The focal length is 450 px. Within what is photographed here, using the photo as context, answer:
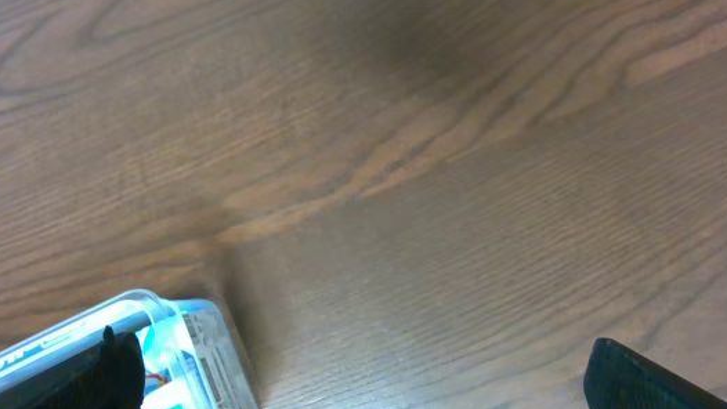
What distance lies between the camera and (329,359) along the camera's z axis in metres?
0.348

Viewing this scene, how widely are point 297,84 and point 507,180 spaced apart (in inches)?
7.48

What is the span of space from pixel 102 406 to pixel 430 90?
1.079ft

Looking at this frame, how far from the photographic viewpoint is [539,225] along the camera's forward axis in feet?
1.103

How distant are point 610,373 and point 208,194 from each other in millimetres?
348

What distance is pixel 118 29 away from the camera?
1.370ft

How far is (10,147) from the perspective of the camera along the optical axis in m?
0.420

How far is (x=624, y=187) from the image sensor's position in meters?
0.330

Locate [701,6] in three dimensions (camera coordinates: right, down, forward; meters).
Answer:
(0.257, -0.151, 0.338)

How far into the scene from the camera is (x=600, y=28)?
0.348m

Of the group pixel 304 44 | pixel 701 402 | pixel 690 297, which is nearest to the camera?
pixel 701 402

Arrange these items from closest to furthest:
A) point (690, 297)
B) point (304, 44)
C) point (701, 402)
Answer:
point (701, 402)
point (690, 297)
point (304, 44)

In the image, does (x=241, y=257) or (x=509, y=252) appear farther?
(x=241, y=257)

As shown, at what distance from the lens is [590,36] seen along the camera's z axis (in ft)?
1.143

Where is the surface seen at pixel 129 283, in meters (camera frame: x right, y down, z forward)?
(-0.201, 0.068, 0.382)

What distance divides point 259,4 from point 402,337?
31.0 centimetres

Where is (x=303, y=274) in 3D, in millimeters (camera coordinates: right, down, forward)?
(-48, 56, 360)

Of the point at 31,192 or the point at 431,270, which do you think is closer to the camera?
the point at 431,270

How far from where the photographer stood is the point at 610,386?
87mm

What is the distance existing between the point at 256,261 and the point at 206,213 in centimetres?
6.1

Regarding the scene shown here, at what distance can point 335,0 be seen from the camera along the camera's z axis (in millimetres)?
387

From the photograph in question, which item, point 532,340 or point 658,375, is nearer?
point 658,375

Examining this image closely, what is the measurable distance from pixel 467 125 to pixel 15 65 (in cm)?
43.1
